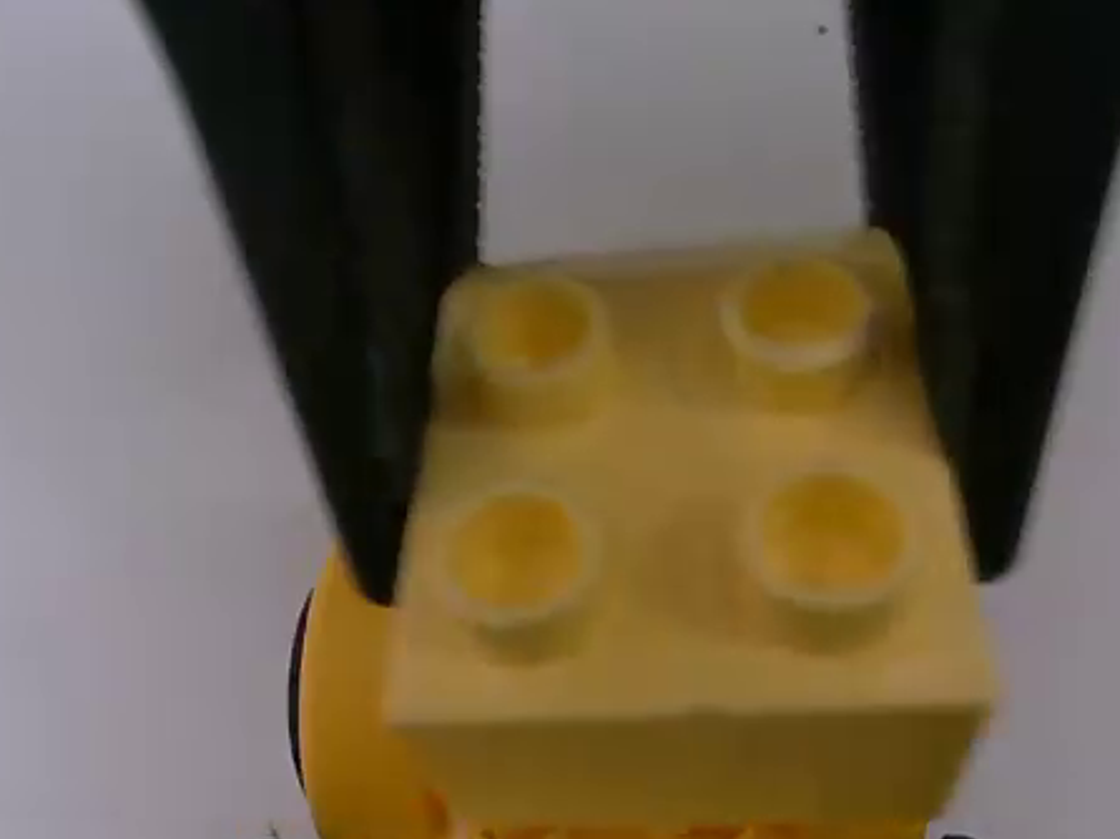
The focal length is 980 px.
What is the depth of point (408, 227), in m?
0.057
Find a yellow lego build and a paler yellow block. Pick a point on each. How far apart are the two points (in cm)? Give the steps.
Yellow lego build: pixel (631, 764), depth ≈ 5.9 cm
Paler yellow block: pixel (686, 601), depth ≈ 5.7 cm
Difference across the image ≈ 1.0 cm
Depth difference = 5.9 - 5.7 = 0.2 cm
Distance = √(difference across the image² + depth difference²) = √(1.0² + 0.2²) = 1.0 cm
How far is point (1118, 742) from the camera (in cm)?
10.9
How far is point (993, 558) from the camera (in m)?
0.063
